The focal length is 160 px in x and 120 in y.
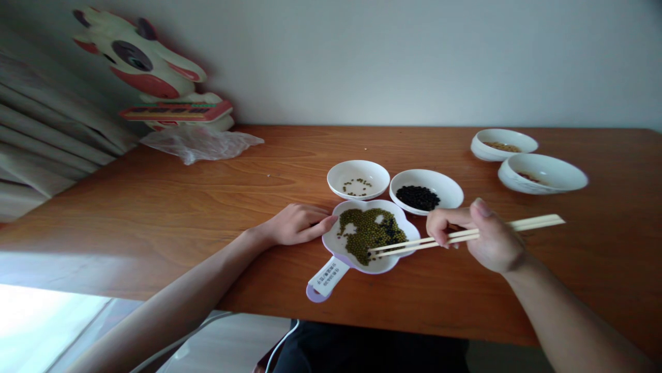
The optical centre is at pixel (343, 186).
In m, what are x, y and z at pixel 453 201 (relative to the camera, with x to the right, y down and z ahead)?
(0.182, 0.032, 0.266)

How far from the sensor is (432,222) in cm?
17.7

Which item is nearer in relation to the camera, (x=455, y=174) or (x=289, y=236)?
(x=289, y=236)

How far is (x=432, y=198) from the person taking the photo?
310mm

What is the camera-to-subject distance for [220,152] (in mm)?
435

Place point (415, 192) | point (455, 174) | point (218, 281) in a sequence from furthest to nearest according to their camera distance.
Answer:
1. point (455, 174)
2. point (415, 192)
3. point (218, 281)

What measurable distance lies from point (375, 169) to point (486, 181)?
25.8cm

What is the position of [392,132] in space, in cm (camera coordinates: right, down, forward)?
(15.2, -22.5, 49.5)

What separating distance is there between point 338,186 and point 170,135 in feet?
1.575

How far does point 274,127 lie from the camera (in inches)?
22.26

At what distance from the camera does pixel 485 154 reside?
0.369 m

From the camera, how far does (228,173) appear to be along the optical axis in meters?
0.401

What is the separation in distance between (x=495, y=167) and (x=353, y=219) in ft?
1.275

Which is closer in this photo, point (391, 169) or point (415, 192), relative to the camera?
point (415, 192)

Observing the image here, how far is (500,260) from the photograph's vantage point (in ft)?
0.472

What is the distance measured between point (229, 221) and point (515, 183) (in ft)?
1.799

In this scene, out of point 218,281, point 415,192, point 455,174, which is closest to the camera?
point 218,281

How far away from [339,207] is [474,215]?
0.184 metres

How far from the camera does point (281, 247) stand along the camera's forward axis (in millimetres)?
269

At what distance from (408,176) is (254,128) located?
566 millimetres

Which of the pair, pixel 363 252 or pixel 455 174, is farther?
pixel 455 174

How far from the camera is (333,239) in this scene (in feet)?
0.889

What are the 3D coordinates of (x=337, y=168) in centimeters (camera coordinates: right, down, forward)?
(-1.2, -4.9, 32.2)
